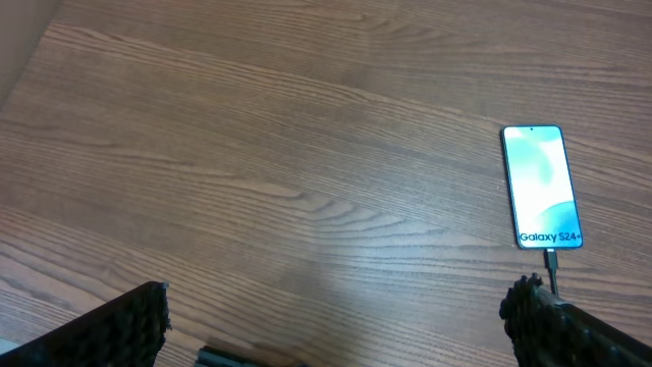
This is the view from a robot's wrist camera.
Operator: which way to nudge the arm for the phone, left or right
Robot: right
Operator: The phone — how far ahead of the fingertips along the approach axis?
Robot: 0.279 metres
